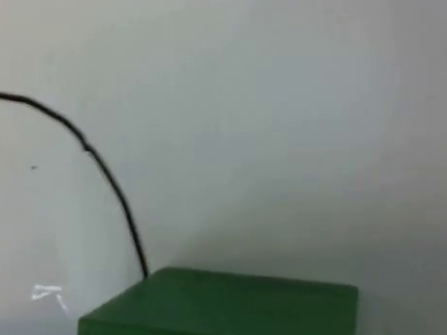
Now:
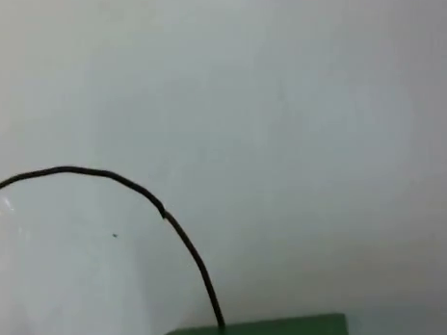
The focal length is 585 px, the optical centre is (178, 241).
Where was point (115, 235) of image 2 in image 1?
[34, 167]
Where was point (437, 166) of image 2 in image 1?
[368, 102]
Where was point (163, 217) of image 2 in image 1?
[85, 149]
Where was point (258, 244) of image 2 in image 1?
[184, 181]
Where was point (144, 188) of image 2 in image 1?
[66, 117]
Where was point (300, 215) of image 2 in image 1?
[227, 151]
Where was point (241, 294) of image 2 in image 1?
[165, 233]
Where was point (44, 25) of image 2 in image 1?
out of view
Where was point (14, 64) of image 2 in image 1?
out of view
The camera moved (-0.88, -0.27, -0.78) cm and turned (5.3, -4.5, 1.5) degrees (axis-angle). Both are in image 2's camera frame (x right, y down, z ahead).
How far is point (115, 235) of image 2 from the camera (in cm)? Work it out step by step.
Same point in image 1: (34, 167)
Lens distortion: small
With the camera's turn undone = (34, 167) rotated by (-5.3, 4.5, -1.5) degrees = (82, 225)
Parallax in x = 82 - 115 = -33 px
Pixels from centre = 82 - 178 = -96 px
Depth = (focal length * move right - pixels from centre * move ahead) / parallax = (585 * (-0.88) - (-96) * (-0.78)) / (-33) = (-514.8 - 74.88) / (-33) = -589.68 / (-33) = 17.9 cm
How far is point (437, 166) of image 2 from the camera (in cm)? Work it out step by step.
Same point in image 1: (368, 102)
Lens distortion: small
With the camera's turn undone = (368, 102) rotated by (-5.3, 4.5, -1.5) degrees = (413, 149)
Parallax in x = 413 - 437 = -24 px
Pixels from centre = 413 - 178 = 235 px
Depth = (focal length * move right - pixels from centre * move ahead) / parallax = (585 * (-0.88) - 235 * (-0.78)) / (-24) = (-514.8 - (-183.3)) / (-24) = -331.5 / (-24) = 13.8 cm
